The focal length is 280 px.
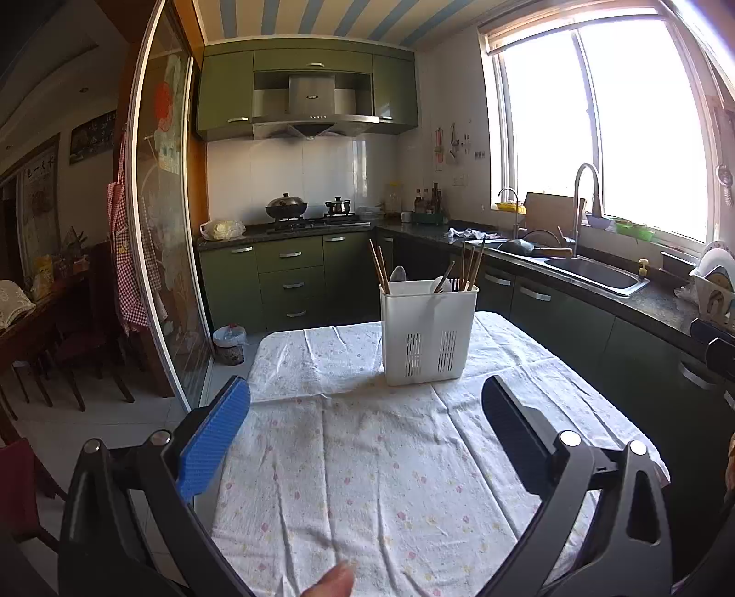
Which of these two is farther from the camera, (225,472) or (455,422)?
(455,422)

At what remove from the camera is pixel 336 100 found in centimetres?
206.4

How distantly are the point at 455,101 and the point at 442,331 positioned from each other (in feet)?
6.607

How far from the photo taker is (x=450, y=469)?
0.281 metres

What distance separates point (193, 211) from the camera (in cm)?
163.5

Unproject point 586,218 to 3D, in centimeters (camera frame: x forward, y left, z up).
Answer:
(100.6, -106.4, 39.3)

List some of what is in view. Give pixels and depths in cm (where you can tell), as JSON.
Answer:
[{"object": "white slotted utensil holder", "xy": [429, 333], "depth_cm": 41.0}, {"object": "glass sliding door", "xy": [160, 229]}, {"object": "floral cloth", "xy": [367, 459], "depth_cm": 30.5}, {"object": "steel sink", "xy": [596, 273], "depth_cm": 87.9}, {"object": "wok", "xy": [287, 207], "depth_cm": 191.9}]

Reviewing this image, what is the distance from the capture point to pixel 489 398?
0.335 feet

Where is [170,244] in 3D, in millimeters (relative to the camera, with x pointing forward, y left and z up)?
(1192, 1010, 293)

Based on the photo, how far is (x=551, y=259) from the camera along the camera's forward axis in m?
0.940

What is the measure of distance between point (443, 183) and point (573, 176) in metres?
1.086

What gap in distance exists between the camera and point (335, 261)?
6.600ft

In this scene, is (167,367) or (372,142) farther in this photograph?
(372,142)

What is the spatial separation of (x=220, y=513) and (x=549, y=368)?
568mm

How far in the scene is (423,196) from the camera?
213.0 centimetres

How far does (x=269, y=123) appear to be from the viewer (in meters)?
1.625

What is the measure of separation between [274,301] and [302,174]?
1.124 metres

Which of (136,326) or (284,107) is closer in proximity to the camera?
(136,326)
